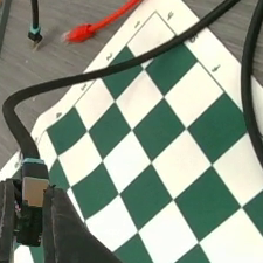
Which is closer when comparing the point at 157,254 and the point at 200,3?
the point at 157,254

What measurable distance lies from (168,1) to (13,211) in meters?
0.34

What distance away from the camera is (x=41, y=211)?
0.12 meters

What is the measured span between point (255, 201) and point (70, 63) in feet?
0.80

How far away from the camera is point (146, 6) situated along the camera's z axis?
17.52 inches

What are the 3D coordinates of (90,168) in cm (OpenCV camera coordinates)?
(-3.6, 3.2, 42.9)

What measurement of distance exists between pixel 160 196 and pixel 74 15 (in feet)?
0.77

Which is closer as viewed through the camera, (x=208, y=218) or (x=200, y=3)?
(x=208, y=218)

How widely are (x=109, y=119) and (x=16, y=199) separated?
30.7 cm

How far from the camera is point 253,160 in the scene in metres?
0.33

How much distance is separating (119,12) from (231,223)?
0.22m

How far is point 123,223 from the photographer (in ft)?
1.27

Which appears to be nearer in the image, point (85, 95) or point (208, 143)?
point (208, 143)

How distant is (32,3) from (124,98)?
21.5 centimetres

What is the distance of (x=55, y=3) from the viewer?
1.803ft

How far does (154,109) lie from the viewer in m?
0.40

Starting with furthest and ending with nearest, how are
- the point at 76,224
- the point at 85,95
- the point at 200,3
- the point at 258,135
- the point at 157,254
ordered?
1. the point at 85,95
2. the point at 200,3
3. the point at 157,254
4. the point at 258,135
5. the point at 76,224

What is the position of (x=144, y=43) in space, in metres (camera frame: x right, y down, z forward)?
(0.009, -0.073, 0.432)

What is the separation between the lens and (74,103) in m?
0.47

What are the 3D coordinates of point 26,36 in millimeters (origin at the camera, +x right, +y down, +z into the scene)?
(-121, -109, 570)

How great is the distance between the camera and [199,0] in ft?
1.33

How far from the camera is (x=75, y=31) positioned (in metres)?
0.49

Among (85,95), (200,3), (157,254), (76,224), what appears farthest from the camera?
(85,95)
